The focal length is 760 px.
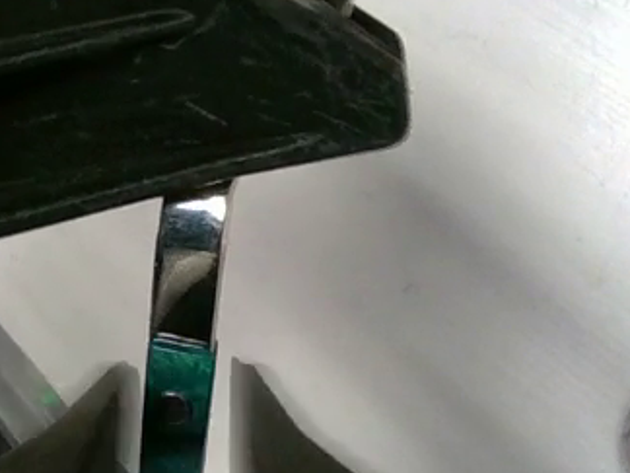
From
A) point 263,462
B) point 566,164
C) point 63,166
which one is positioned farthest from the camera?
point 566,164

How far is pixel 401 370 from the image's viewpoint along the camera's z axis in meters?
0.37

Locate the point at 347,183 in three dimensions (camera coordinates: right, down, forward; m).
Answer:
(0.015, -0.025, 0.384)

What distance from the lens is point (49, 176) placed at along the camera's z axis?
0.376 ft

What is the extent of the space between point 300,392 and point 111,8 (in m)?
0.31

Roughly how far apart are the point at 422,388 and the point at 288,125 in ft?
0.87

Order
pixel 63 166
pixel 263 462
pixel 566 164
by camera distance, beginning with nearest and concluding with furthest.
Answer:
1. pixel 263 462
2. pixel 63 166
3. pixel 566 164

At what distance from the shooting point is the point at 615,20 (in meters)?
0.33

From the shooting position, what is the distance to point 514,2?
13.73 inches

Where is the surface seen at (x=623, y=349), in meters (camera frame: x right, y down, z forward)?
(0.124, 0.046, 0.323)

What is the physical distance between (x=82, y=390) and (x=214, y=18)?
40.4 centimetres

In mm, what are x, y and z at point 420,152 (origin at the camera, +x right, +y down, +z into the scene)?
(48, -38, 366)

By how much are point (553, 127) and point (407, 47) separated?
0.08 meters

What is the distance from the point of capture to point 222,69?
0.11 meters

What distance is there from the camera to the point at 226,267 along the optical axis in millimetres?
417

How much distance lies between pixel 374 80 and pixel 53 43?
47 mm

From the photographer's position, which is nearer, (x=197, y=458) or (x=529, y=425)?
(x=197, y=458)

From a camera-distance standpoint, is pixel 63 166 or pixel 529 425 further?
pixel 529 425

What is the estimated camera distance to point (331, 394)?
385 millimetres

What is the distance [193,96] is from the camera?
0.377 feet

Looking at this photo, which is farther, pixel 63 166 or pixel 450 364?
pixel 450 364

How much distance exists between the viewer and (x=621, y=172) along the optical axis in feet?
1.07

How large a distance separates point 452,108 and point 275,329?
0.463ft
